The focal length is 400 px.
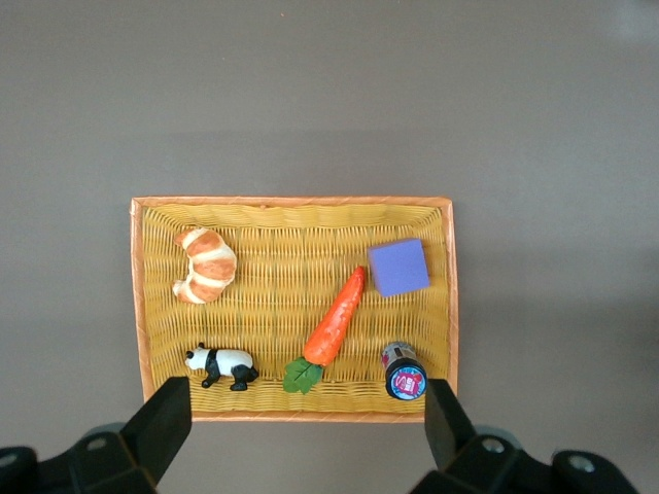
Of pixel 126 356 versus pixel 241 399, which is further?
pixel 126 356

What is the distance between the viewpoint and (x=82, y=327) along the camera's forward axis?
0.560 meters

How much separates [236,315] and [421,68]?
1.390 ft

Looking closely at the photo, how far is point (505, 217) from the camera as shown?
553mm

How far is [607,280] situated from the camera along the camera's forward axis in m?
0.559

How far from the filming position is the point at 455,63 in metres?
0.540

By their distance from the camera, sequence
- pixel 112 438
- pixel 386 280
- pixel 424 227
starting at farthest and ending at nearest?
pixel 424 227 → pixel 386 280 → pixel 112 438

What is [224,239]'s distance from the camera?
0.546 metres

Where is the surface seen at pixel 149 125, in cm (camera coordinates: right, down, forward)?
(-25.1, -17.3, 54.3)

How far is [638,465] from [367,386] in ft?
1.363

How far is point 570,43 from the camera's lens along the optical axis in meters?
0.539

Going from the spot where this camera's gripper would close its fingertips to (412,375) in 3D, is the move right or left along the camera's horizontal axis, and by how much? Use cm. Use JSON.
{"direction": "right", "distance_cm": 10.5}

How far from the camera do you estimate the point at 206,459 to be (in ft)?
1.879

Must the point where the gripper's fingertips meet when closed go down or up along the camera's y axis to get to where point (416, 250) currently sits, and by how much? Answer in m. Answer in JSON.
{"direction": "up", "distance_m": 0.063}

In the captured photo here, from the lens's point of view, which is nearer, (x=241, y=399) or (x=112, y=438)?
(x=112, y=438)

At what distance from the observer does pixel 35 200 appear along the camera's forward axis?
21.58 inches

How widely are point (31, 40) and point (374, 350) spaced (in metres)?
0.628

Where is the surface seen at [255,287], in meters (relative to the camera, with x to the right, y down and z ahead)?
(-0.106, 0.050, 0.552)

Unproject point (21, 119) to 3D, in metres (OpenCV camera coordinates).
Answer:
(-0.426, -0.180, 0.541)

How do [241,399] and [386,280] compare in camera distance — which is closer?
[386,280]

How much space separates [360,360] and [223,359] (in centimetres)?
18.7

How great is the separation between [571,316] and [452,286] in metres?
0.212

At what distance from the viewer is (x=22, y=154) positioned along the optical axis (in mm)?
544

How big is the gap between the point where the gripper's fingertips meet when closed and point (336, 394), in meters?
0.402

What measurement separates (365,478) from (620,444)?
0.373 meters

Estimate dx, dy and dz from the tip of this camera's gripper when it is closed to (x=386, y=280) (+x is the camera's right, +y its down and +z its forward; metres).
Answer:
(0.076, -0.027, 0.324)

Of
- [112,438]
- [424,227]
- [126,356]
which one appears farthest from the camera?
[126,356]
